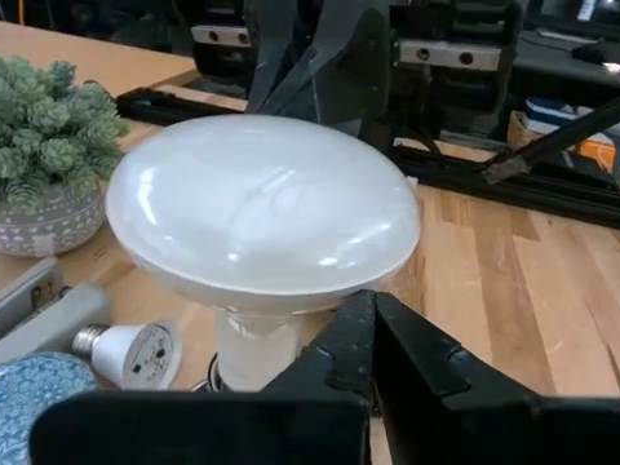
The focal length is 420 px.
**Question:** Depth comparison between pixel 466,226 and pixel 107,382: which is farther?
**Answer:** Pixel 466,226.

**Question:** Which has the larger distance to the camera, pixel 106,377 or pixel 581,327?
**Answer:** Pixel 581,327.

**Question:** Between pixel 373,91 and pixel 575,327, which is further from where the shot was taken?
**Answer:** Pixel 575,327.

**Question:** Please tell me the depth of pixel 283,23 as seen from the camera. Measure in cm.
**Answer:** Approx. 19.5 cm.

